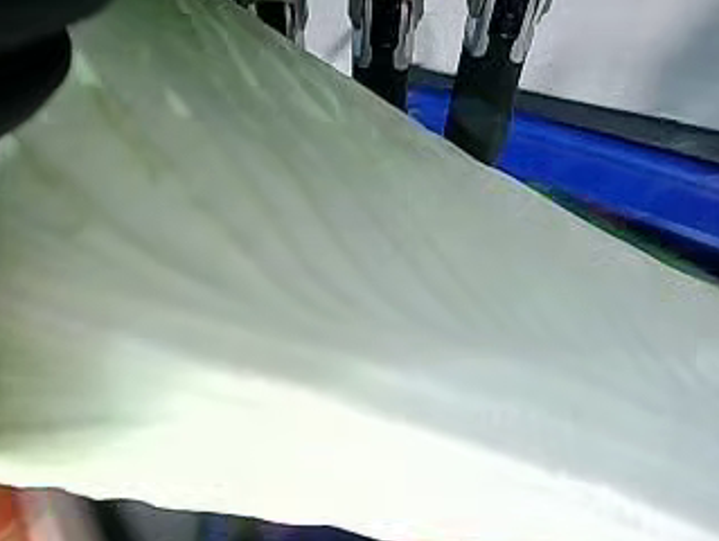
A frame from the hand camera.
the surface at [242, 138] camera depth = 0.099 m
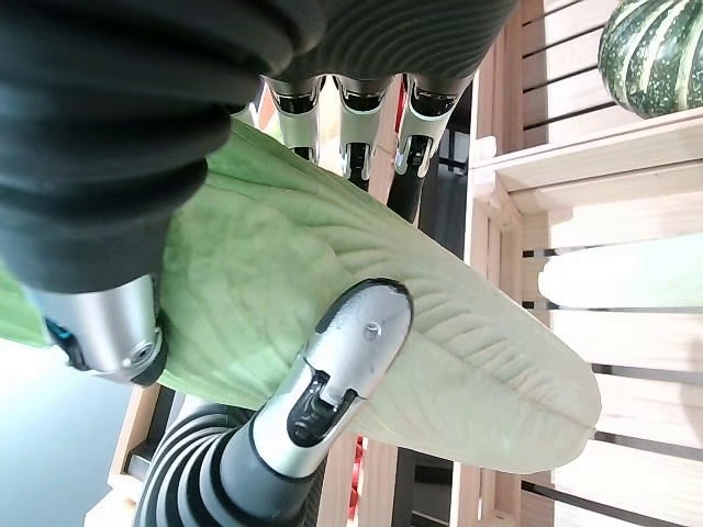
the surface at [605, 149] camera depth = 0.379 m
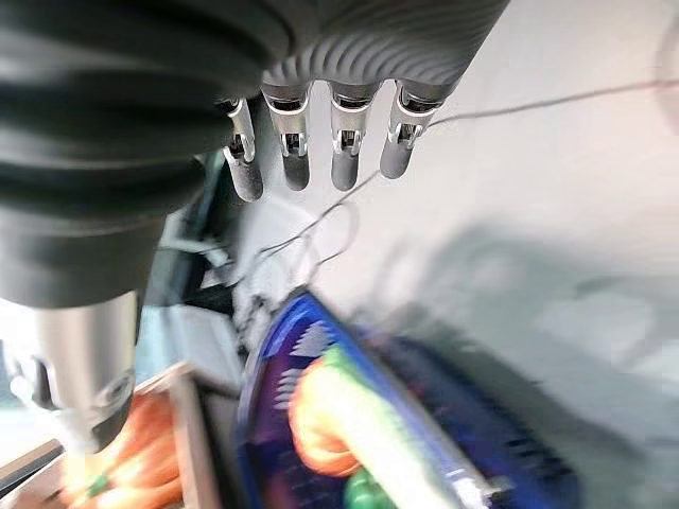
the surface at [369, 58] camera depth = 0.078 m
